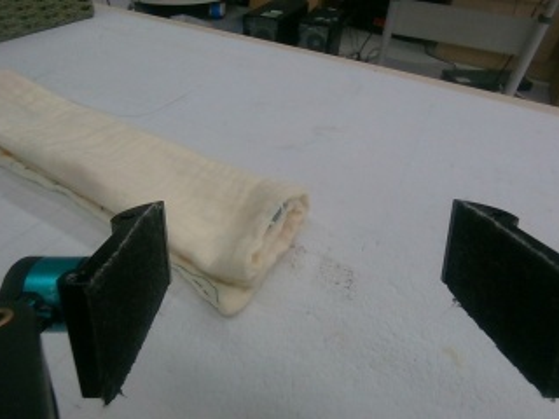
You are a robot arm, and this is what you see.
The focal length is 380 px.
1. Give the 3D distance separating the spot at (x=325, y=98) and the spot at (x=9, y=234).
276mm
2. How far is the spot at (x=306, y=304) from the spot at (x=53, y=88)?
316mm
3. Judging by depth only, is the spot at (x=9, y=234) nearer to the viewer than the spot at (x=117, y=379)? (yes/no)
no
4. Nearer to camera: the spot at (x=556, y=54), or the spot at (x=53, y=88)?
the spot at (x=53, y=88)
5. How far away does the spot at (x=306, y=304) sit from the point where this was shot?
185mm
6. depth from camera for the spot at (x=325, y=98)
362mm
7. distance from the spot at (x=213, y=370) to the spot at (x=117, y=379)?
94mm
